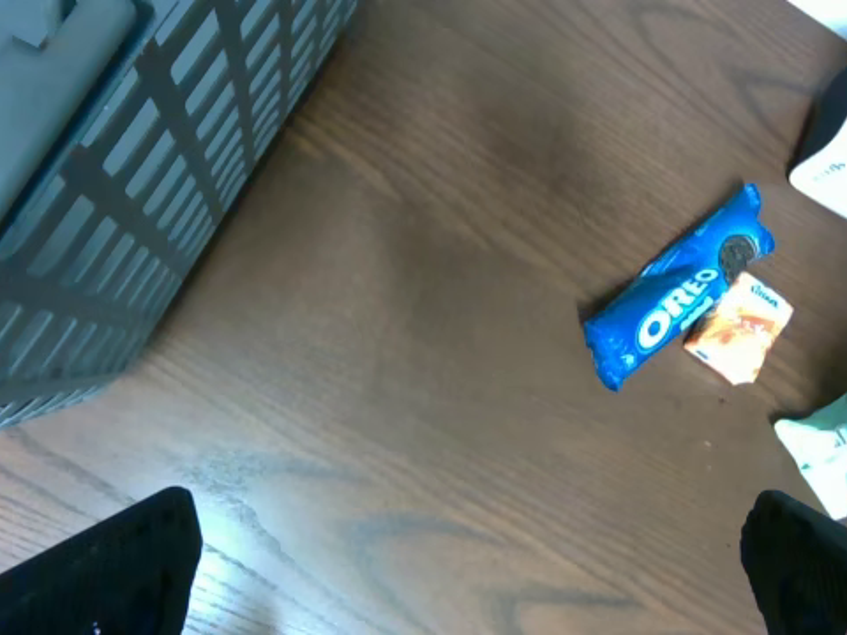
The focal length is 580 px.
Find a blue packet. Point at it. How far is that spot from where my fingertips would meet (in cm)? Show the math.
Where the fingertips would meet: at (461, 521), depth ≈ 9.5 cm
Blue packet: at (685, 279), depth ≈ 41.4 cm
Forward = object depth - fingertip depth = 41.4 - 9.5 = 31.9 cm
Right of the fingertips ≈ 15.8 cm
Down from the fingertips ≈ -6.2 cm
Total distance = √(forward² + right² + down²) = √(31.9² + 15.8² + (-6.2)²) = 36.1 cm
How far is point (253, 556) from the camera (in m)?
0.36
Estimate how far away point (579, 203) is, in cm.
44.0
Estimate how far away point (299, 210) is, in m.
0.39
